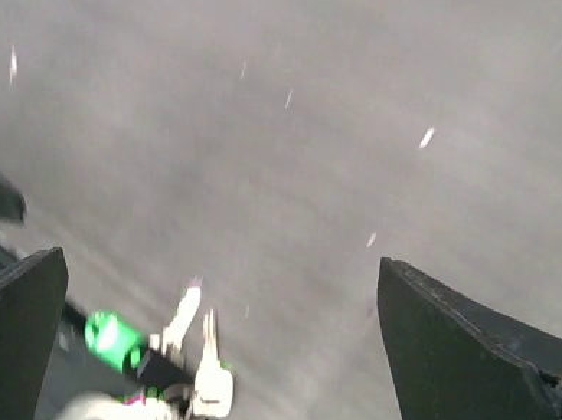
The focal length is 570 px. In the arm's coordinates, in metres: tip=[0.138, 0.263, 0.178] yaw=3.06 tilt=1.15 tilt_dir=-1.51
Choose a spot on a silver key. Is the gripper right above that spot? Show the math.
Silver key: pixel (212, 400)
Where the gripper would land: (316, 311)
Gap right in the image ~ -0.057 m
Gap up in the image ~ -0.047 m
Image right, in the arm's axes = (cos(yaw), sin(yaw)) = (cos(3.06), sin(3.06)) = (-0.997, 0.082)
Image up, in the arm's axes = (-sin(yaw), cos(yaw)) = (-0.082, -0.997)
Move = gap right * image right + gap up * image up = -0.057 * (-0.997, 0.082) + (-0.047) * (-0.082, -0.997) = (0.061, 0.042) m
New position = tip + move = (0.138, 0.263) + (0.061, 0.042) = (0.199, 0.305) m
Length of the move = sqrt(0.061**2 + 0.042**2) = 0.074 m
Lined up (within 0.02 m)? 0.074 >= 0.02, so no
